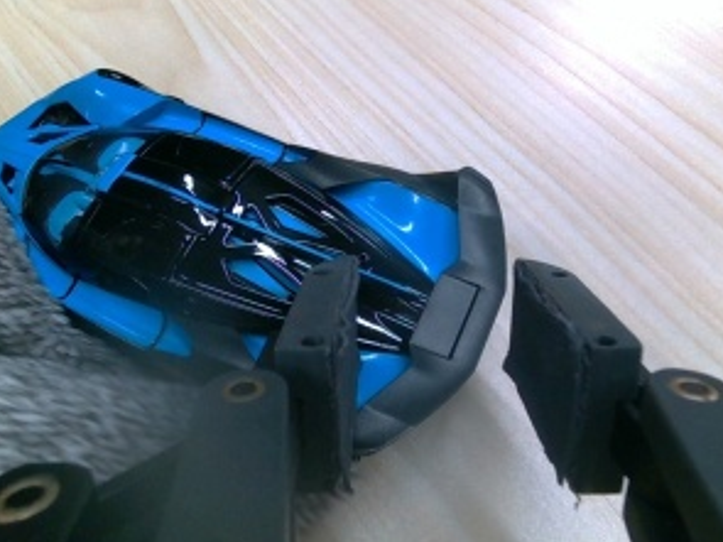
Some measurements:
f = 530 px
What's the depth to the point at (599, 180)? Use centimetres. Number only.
16.0
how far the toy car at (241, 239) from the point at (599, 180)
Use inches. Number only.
4.3
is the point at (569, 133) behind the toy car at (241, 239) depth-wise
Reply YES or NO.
YES
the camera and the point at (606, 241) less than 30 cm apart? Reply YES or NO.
YES
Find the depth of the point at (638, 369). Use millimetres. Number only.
70
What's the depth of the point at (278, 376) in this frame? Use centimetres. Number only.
7.1
